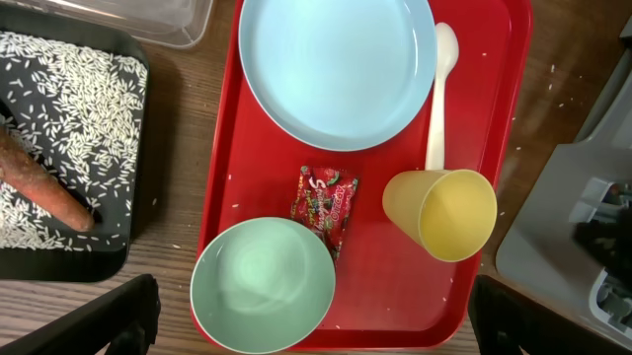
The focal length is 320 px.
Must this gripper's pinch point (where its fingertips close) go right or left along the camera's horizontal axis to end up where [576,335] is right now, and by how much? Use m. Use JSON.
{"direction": "right", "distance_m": 0.050}

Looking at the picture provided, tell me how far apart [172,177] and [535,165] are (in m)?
0.41

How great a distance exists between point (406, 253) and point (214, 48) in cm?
28.0

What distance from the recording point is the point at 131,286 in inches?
3.27

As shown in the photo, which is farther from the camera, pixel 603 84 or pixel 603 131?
pixel 603 84

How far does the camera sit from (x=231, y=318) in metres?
0.29

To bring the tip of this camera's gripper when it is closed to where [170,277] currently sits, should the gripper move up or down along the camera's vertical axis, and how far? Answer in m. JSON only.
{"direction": "down", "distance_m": 0.058}

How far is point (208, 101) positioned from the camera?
0.28 meters

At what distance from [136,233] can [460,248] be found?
283mm

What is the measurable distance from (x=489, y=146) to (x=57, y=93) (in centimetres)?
41.3

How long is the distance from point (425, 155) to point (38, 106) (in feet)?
1.14

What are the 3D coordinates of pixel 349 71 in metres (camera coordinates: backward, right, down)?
(-0.305, 0.031, -0.102)

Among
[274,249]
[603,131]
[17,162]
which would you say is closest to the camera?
[17,162]

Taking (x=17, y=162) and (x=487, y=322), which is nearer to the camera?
(x=487, y=322)

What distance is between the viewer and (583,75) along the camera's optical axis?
0.39m

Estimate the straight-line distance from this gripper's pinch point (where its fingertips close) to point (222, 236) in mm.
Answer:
186

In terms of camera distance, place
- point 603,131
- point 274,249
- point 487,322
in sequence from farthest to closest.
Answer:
1. point 603,131
2. point 274,249
3. point 487,322

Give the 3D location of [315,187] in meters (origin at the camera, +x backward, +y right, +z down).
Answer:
(-0.307, -0.001, 0.009)

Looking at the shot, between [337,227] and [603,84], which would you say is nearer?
[337,227]

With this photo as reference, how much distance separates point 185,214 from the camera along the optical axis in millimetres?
289

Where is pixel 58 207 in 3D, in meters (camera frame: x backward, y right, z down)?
(-0.244, -0.198, 0.023)

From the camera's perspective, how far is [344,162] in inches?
12.49

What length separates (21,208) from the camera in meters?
0.25

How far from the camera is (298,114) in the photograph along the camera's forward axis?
11.71 inches

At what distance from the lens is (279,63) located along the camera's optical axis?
0.943 ft

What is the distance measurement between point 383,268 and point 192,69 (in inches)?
10.69

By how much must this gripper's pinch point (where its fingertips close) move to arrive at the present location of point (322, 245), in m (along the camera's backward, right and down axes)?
(-0.177, 0.006, 0.023)
